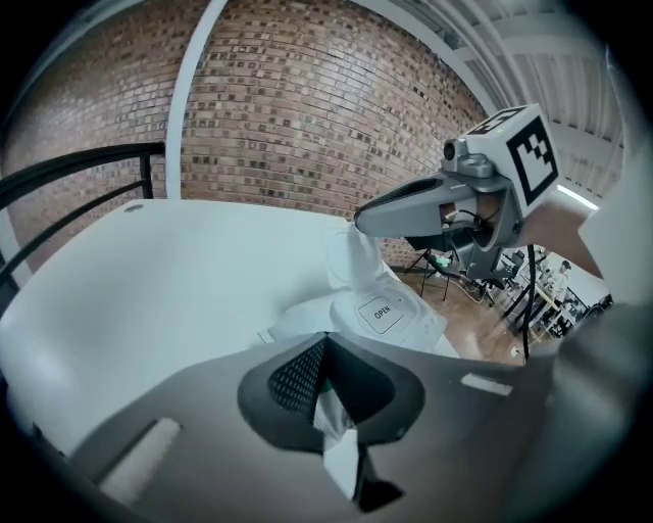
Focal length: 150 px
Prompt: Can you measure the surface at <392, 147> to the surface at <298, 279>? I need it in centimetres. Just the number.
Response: 131

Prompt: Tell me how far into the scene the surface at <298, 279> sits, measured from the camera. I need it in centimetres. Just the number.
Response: 25

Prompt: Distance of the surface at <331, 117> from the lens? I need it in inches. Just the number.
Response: 32

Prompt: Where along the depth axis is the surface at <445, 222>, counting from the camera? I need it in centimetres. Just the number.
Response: 10

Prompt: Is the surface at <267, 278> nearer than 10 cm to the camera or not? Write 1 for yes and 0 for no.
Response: 0

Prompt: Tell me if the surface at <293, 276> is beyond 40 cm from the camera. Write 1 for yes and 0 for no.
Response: 0

